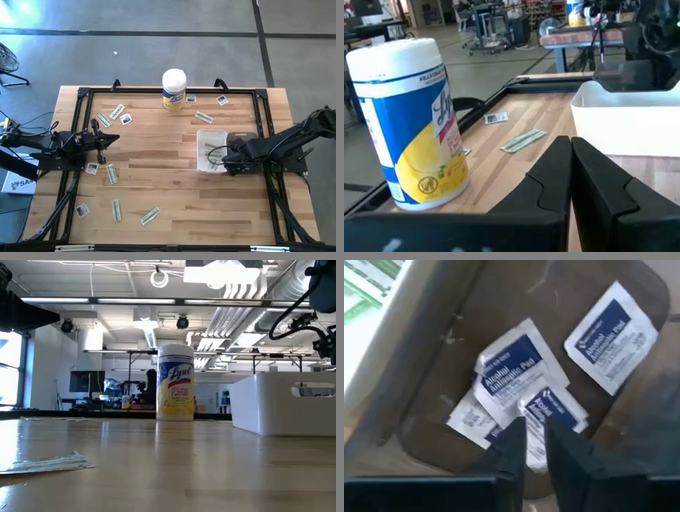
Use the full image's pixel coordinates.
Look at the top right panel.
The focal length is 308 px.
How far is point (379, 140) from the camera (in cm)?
36.1
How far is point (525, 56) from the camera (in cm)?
436.4
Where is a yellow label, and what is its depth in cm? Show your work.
Position in the image: (431, 166)
Edges: (395, 170), (462, 154)
Size in the image = √((462 − 395)² + (170 − 154)²) = 69 px
True size ≈ 8.4 cm
Distance = focal length × true size ÷ size in the image = 308 × 8.4 ÷ 69 = 37.5 cm
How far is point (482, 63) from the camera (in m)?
4.344
